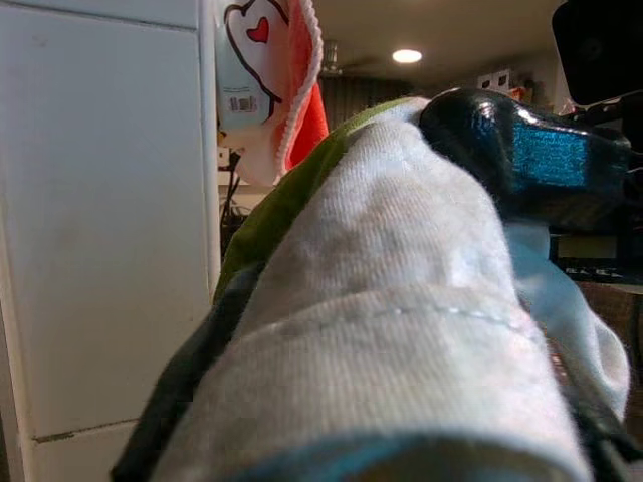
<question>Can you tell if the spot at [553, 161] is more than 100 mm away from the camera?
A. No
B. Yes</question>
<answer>A.</answer>
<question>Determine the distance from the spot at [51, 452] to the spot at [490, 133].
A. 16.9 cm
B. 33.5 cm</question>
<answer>B.</answer>
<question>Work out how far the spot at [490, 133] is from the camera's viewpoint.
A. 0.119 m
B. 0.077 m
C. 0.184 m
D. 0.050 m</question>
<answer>B.</answer>
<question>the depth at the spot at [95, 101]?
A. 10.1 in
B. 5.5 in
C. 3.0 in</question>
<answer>A.</answer>
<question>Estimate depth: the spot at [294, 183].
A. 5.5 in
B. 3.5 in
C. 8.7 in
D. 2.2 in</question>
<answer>B.</answer>
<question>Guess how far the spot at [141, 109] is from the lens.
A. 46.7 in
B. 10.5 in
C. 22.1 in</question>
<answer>B.</answer>
